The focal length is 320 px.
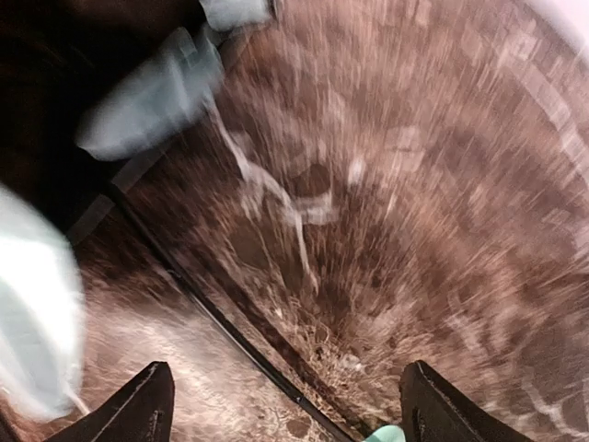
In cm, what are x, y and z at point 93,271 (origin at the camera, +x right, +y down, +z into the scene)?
(-14.0, 3.6, 19.8)

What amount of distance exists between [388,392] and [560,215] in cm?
19.8

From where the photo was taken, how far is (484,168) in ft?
0.654

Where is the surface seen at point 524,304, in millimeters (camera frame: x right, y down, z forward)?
(178, 62, 184)

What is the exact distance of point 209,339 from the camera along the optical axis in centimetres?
18.9

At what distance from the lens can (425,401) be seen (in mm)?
79

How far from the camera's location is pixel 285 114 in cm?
21.0

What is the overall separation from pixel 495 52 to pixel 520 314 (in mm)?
227

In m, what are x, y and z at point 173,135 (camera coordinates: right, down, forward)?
(-0.081, -0.061, 0.211)

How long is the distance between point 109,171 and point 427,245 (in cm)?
22.5

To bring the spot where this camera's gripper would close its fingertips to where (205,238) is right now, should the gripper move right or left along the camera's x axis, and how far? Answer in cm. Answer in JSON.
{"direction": "left", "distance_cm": 5.2}

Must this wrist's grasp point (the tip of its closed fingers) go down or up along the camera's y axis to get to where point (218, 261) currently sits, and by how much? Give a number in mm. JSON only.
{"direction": "up", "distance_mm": 27}

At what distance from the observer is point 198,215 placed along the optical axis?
20.1 centimetres

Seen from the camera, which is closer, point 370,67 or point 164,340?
point 164,340

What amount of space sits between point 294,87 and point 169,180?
11.0 cm

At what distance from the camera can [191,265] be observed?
0.196 metres

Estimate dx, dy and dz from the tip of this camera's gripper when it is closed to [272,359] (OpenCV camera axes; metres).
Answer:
(-0.009, 0.035, 0.092)

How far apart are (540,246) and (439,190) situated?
10.2 cm

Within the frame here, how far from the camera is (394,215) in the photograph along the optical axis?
19.7cm

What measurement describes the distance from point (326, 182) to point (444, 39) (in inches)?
6.86

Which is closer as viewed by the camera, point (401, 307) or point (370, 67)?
point (401, 307)

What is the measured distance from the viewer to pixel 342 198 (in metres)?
0.200

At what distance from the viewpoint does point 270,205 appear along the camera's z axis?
200 mm

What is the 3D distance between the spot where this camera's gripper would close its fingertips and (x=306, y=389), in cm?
10.5
